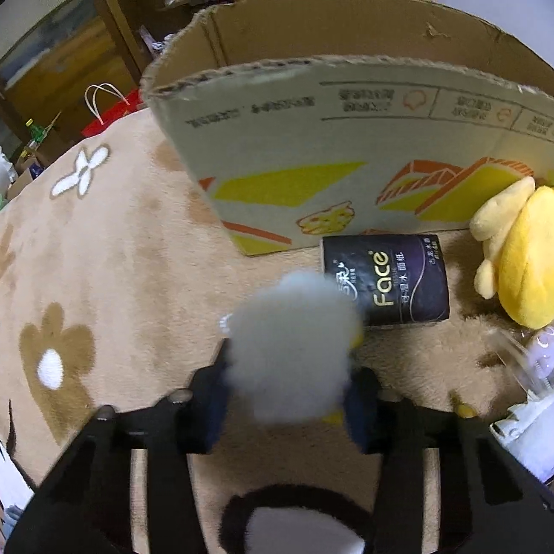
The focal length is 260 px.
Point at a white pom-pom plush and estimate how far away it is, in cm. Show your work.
Location: (293, 333)
Endpoints: (230, 345), (350, 349)
Size in pixels = √((350 − 230)² + (349 − 345)²) = 120 px
Physical size ≈ 4.8 cm
Distance from the camera = focal length × physical size / size in pixels = 260 × 4.8 / 120 = 10.4 cm
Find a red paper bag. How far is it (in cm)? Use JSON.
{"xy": [128, 105], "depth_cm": 51.8}
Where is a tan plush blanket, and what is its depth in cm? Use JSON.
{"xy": [92, 295], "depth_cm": 15.6}
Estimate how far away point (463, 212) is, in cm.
11.9
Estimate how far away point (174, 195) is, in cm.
17.2
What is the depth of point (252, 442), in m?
0.116
